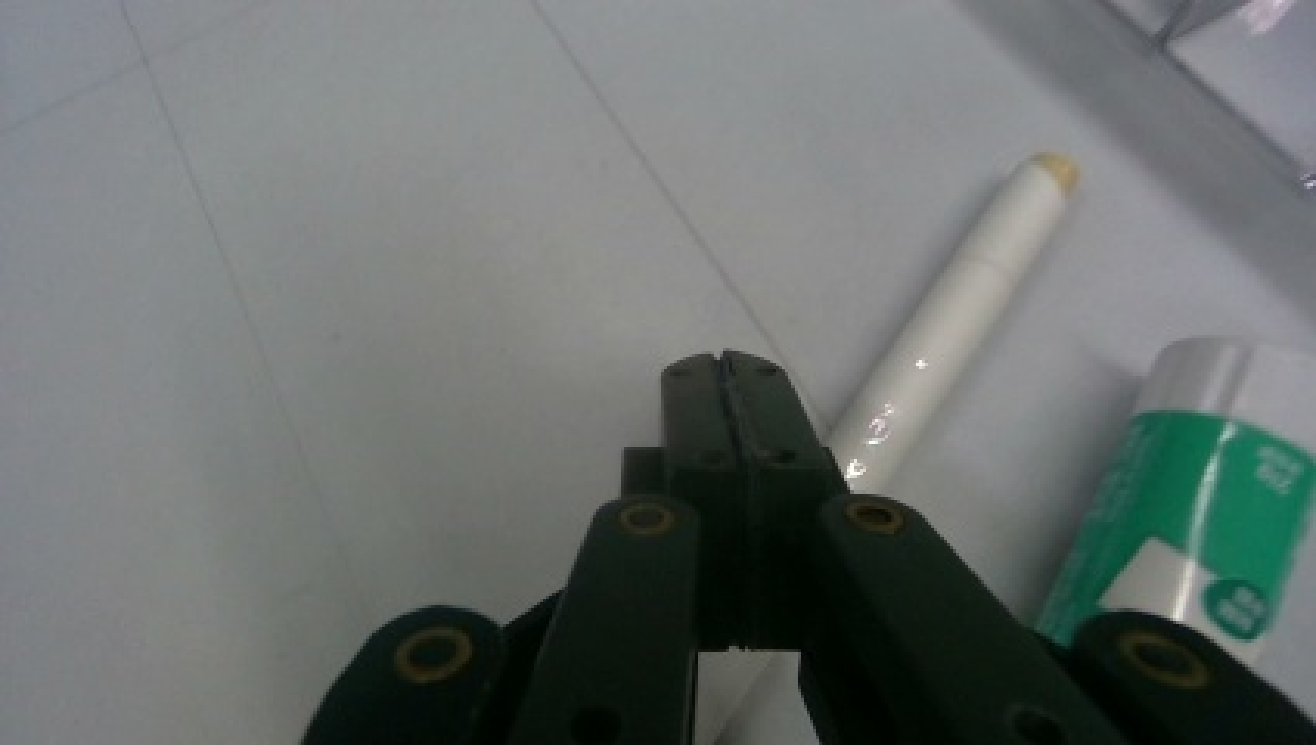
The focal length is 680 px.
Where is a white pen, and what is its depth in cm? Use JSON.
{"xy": [948, 327], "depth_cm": 12.4}
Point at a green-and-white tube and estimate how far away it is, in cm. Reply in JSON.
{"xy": [1193, 498], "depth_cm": 9.5}
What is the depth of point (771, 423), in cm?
8.5
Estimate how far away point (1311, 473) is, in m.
0.094
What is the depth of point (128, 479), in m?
0.139
